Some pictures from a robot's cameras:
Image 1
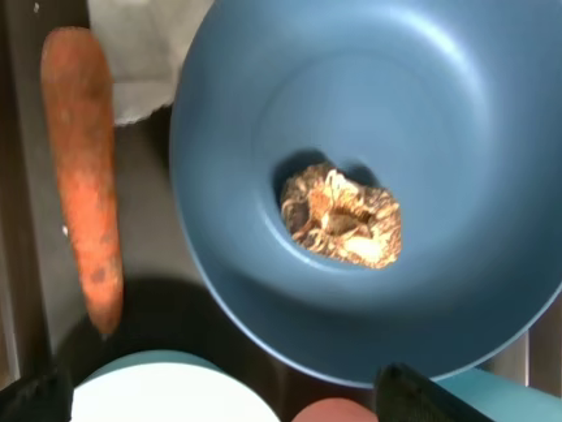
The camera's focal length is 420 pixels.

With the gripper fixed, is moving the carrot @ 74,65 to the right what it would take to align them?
yes

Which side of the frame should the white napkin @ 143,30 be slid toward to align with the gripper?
right

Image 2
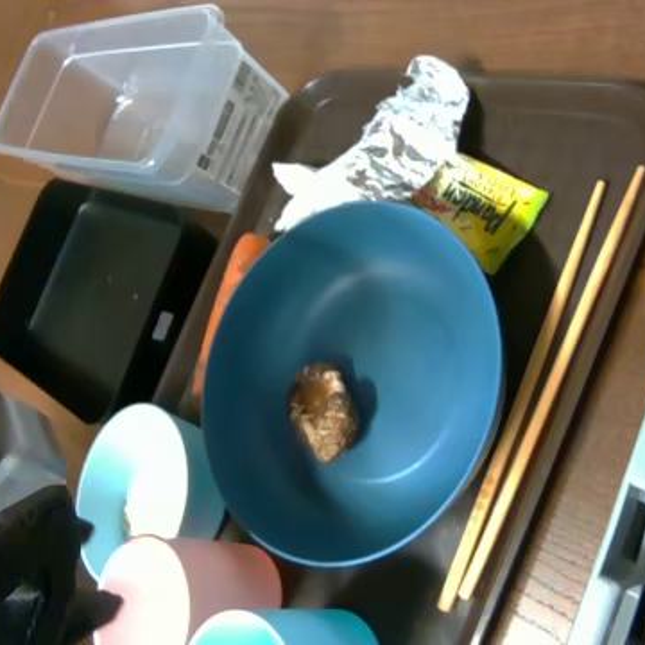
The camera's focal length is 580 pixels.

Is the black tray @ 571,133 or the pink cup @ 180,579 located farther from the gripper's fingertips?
the black tray

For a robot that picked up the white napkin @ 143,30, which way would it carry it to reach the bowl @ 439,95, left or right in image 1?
right

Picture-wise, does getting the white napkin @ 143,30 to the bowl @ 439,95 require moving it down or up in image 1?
down

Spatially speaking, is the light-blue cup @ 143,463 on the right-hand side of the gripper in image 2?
no

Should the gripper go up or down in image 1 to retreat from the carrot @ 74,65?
down

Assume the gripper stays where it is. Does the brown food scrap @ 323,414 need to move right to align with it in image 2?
yes

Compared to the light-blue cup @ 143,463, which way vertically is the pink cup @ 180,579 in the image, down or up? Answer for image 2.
down

